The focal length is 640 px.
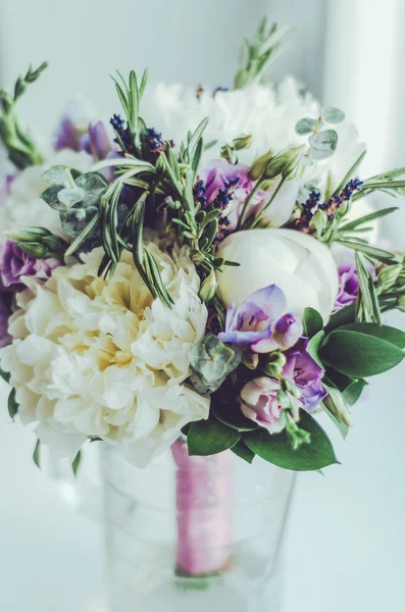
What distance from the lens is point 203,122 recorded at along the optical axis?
1.24ft

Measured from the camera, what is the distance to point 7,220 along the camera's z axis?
1.57 feet

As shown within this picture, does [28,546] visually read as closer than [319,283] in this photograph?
No

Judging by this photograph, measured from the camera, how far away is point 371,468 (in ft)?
2.53

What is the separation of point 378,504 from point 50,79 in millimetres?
1141

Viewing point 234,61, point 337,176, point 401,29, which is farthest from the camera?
point 234,61

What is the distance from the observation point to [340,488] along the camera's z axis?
2.47ft

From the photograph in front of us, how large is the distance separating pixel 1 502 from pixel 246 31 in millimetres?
932

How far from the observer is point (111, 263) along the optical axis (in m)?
0.39

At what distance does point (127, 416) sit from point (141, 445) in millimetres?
23

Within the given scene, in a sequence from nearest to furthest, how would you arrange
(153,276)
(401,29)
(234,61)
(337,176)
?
(153,276)
(337,176)
(401,29)
(234,61)

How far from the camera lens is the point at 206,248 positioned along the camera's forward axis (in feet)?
1.26

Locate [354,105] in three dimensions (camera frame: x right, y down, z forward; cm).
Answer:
(22, -29, 92)

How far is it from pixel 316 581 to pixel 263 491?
17 cm

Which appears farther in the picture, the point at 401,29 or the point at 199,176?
the point at 401,29

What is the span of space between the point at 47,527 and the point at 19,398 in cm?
35

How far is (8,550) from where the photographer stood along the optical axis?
69 centimetres

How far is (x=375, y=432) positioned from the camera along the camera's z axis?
0.82 meters

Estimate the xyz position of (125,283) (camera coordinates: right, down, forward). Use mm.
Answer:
(-50, -15, 415)

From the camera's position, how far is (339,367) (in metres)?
0.40

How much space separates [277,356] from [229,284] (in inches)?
2.2

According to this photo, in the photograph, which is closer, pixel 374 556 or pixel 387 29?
pixel 374 556

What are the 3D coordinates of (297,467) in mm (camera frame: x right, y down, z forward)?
(61, 104, 412)
